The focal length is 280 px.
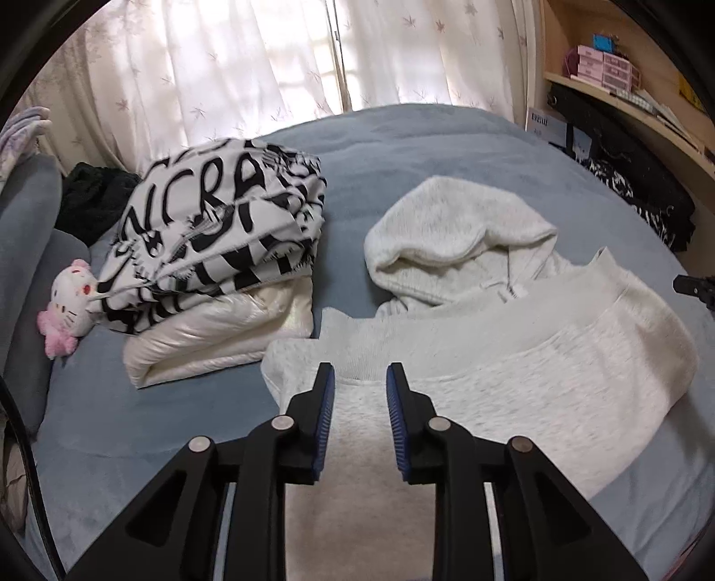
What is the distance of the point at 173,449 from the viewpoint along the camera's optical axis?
0.793 feet

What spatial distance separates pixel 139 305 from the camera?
22.8 cm

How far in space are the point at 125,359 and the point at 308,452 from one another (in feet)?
1.149

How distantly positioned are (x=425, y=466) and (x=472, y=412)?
170mm

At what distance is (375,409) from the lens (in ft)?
0.787

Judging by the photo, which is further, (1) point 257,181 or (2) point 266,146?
(2) point 266,146

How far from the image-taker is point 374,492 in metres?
0.177

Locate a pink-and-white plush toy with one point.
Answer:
[69,309]

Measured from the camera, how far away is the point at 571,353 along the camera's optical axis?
7.95 inches

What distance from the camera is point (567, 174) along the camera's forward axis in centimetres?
49.9

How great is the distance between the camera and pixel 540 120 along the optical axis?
2.810 ft

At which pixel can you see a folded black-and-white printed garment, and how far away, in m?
(215, 224), 0.248 m

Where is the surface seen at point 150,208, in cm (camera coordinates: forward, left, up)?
(28.3, 28.0, 13.0)

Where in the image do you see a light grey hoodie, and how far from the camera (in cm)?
[514, 385], 20.8 cm

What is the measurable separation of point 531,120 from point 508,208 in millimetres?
1115

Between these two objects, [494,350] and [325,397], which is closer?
[325,397]

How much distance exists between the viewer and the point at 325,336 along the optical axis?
28.1cm

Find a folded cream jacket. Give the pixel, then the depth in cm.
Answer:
[215,335], 26.0 cm

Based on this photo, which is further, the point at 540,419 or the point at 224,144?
the point at 224,144

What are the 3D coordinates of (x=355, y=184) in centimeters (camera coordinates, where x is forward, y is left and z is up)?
(50.5, 0.2, 23.2)

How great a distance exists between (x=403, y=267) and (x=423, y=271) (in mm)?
26

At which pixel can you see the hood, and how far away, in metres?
(452, 237), 0.343 metres
